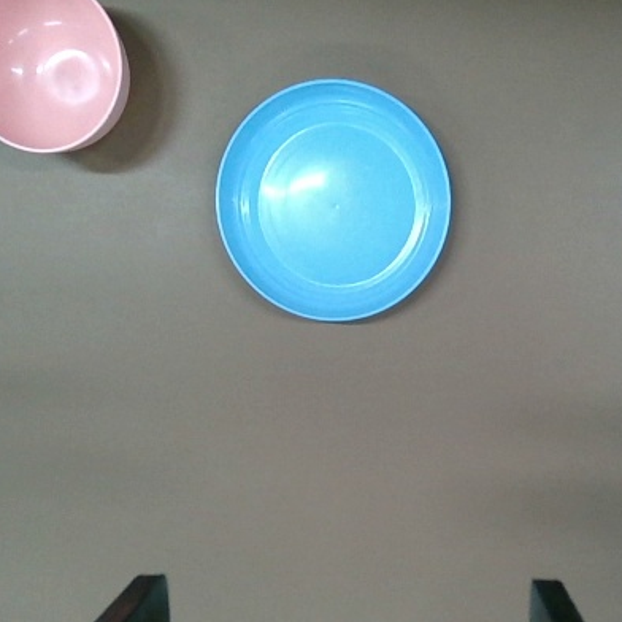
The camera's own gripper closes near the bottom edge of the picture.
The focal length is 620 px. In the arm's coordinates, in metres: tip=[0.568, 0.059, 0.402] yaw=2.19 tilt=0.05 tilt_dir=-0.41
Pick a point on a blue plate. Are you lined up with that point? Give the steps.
Blue plate: pixel (334, 194)
Going straight down, the gripper lands at: (397, 374)
Gap right in the picture ≈ -0.052 m
Gap up in the picture ≈ 0.159 m
Picture right, in the arm's axes = (cos(yaw), sin(yaw)) = (cos(2.19), sin(2.19)) = (-0.580, 0.814)
Picture up, in the arm's axes = (-sin(yaw), cos(yaw)) = (-0.814, -0.580)
Move = gap right * picture right + gap up * picture up = -0.052 * (-0.580, 0.814) + 0.159 * (-0.814, -0.580) = (-0.099, -0.135) m
Target = tip + move = (0.568, 0.059) + (-0.099, -0.135) = (0.469, -0.076) m
Distance to move = sqrt((-0.099)^2 + (-0.135)^2) = 0.167 m
Lined up (within 0.02 m)? 0.167 >= 0.02, so no
